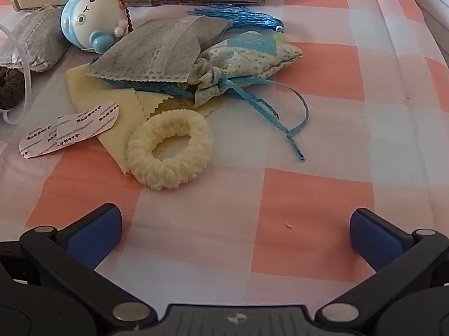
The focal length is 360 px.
Tell me whether the yellow cloth at (88, 92) is left or right of the cream scrunchie in the image.

left

Is the cream scrunchie too big across to fit between gripper fingers set to 6.8 cm? True or false?

false

Compared to the cream scrunchie, which way vertically is the yellow cloth at (88, 92) in the image, down or up?

up

